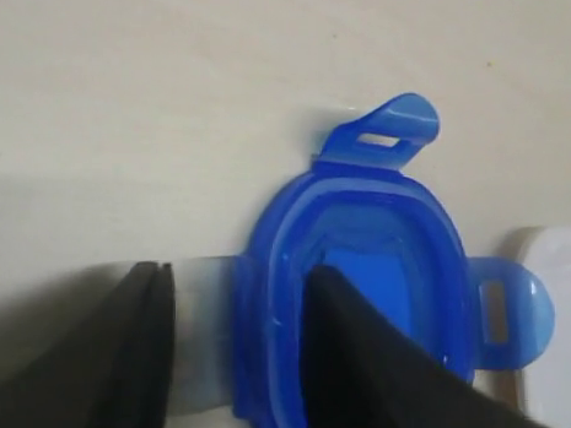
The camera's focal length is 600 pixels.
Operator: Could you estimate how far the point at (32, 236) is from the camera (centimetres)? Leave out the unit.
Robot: 11.7
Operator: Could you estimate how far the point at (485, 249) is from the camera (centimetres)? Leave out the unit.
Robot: 21.2
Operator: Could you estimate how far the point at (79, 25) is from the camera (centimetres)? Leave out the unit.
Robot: 12.7
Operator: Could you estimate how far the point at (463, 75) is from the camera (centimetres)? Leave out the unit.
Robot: 21.9
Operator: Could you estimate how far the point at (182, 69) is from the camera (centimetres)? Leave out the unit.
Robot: 14.3
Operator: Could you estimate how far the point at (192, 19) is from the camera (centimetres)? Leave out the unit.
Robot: 14.6
